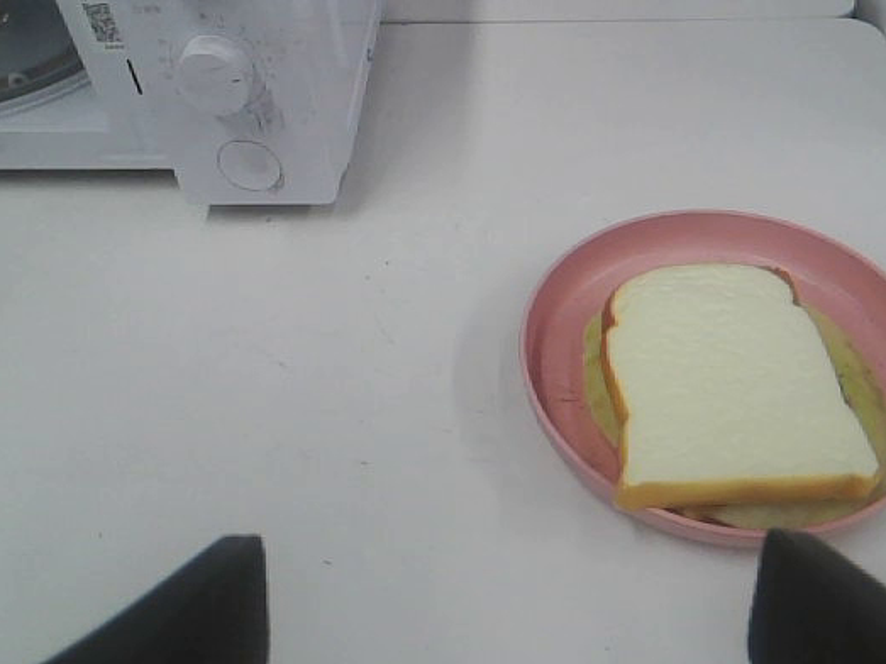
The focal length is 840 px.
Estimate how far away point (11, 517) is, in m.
0.403
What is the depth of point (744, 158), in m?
0.574
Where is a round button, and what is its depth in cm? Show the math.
Pixel: (248, 165)
Endpoints: (219, 166), (280, 166)
Size in pixels = 280 - 219 = 61 px
Actual size: about 3.6 cm
Depth = focal length * actual size / size in pixels = 840 * 3.6 / 61 = 49.6 cm
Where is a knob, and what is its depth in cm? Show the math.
Pixel: (217, 80)
Endpoints: (201, 110), (235, 42)
Size in pixels = sqrt((235 - 201)^2 + (110 - 42)^2) = 76 px
Actual size: about 4.0 cm
Depth = focal length * actual size / size in pixels = 840 * 4.0 / 76 = 44.2 cm
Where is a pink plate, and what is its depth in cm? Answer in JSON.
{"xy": [836, 280], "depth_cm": 46.5}
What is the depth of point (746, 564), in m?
0.381
